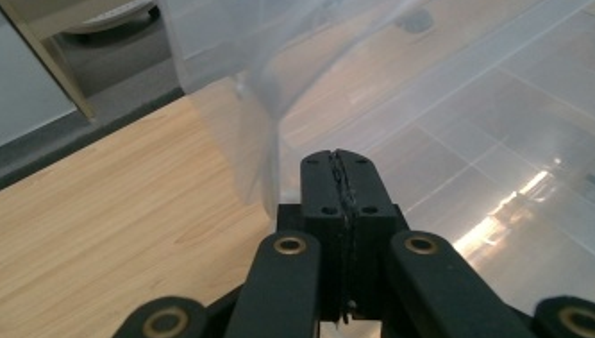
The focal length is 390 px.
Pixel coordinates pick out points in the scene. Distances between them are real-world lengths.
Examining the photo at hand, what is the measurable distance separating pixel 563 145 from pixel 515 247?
0.393 ft

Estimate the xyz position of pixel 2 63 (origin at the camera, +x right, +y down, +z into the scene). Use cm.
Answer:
(-87.9, -31.4, 113.0)

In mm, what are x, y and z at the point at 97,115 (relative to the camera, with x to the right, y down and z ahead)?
(-741, -198, 1418)

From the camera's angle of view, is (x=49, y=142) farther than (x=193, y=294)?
Yes

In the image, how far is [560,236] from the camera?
30.3 cm

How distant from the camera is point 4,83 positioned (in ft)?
3.820

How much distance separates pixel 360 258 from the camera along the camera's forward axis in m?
0.082

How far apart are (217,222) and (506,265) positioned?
0.787ft

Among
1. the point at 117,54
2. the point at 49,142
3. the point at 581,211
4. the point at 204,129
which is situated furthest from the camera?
the point at 117,54

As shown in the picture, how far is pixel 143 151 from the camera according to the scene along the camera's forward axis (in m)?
0.422

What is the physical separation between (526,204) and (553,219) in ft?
0.070

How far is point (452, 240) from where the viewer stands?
310 millimetres

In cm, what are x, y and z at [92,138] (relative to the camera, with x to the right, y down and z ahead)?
(-72.0, -10.6, 134.5)

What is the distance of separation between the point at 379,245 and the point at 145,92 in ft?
5.056

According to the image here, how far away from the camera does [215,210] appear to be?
363 mm

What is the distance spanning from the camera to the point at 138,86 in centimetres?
149.3

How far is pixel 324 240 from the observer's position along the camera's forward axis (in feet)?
0.267

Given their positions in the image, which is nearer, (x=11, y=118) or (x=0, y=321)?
(x=0, y=321)

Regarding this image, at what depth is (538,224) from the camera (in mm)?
311

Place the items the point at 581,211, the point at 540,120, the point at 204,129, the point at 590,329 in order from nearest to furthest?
the point at 590,329 → the point at 581,211 → the point at 540,120 → the point at 204,129

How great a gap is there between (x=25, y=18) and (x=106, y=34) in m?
0.671

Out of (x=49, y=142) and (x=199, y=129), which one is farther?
(x=49, y=142)
